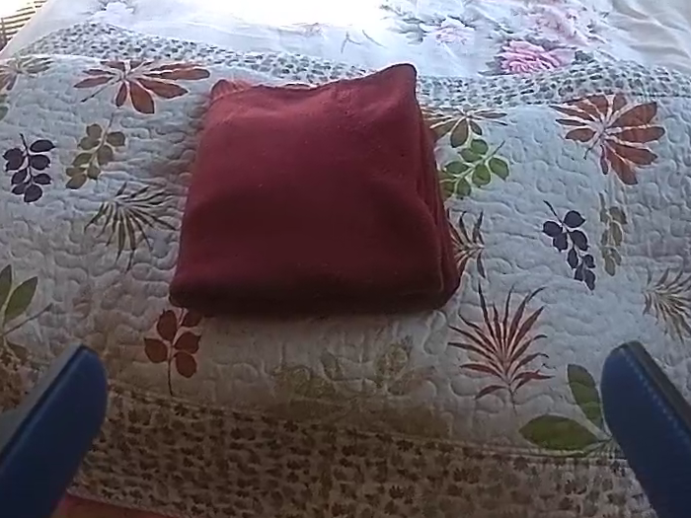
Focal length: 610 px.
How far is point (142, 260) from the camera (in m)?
0.56
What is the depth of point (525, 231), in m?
0.57
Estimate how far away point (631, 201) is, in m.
0.67
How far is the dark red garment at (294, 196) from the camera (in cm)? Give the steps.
Physical span ≈ 23.0 cm
Edge pixels: (185, 204), (440, 186)
Apparent span = √((440 - 185)² + (204 - 186)²) = 256 px
Depth = focal length · physical span / apparent span = 610 · 23.0 / 256 = 54.8 cm
